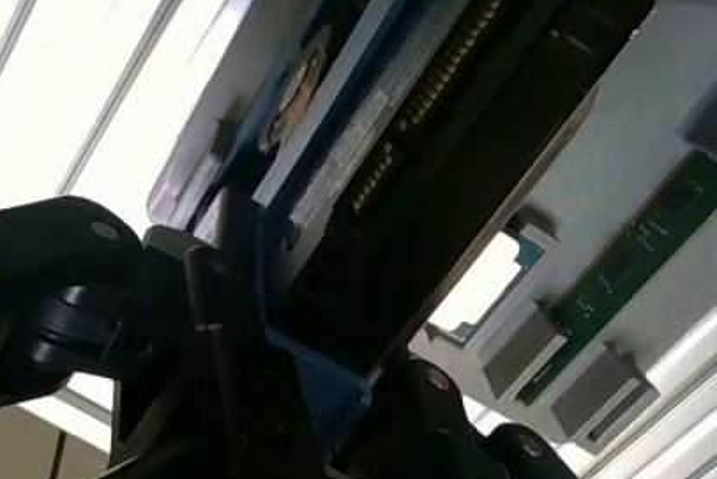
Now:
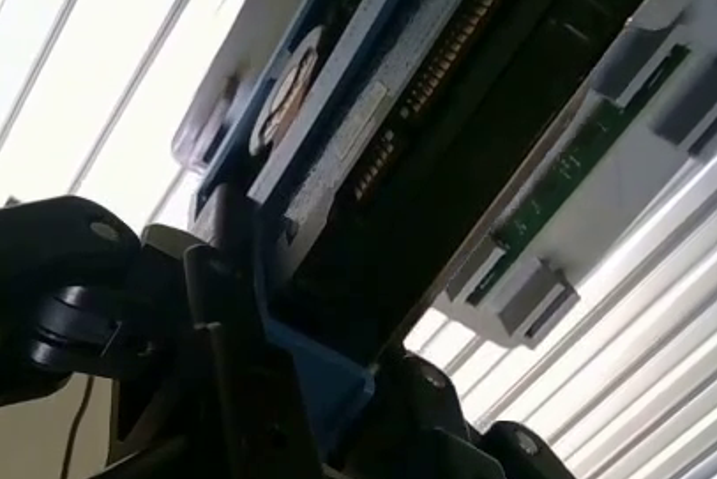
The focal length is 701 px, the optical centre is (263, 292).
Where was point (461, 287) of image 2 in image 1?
[511, 380]
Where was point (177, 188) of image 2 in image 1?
hidden
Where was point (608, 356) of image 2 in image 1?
[679, 452]
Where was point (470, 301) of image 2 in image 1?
[522, 399]
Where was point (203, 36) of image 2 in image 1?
[188, 68]
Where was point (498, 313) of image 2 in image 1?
[552, 406]
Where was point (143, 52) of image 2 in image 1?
[112, 87]
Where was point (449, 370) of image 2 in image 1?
hidden
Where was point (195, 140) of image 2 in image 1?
[178, 197]
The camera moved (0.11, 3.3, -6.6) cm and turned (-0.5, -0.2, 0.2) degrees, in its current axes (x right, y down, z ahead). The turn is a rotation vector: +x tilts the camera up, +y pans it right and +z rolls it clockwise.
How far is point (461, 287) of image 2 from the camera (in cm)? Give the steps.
Match in image 1: (511, 380)
Lens distortion: small
Without the rotation = (511, 380) rotated by (0.5, 0.2, -0.2) degrees = (514, 373)
Parallax in y = 373 - 287 = 86 px
Pixels from centre = 373 - 292 = 81 px
Depth = (focal length × move down - pixels from centre × move ahead) / parallax = (701 × 3.3 - 81 × (-6.6)) / 86 = (2313.3 - (-534.6)) / 86 = 2847.9 / 86 = 33.1 cm
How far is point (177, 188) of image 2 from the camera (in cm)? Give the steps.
Match in image 1: hidden, so can't triangulate
Depth by eye ≈ 33.7 cm
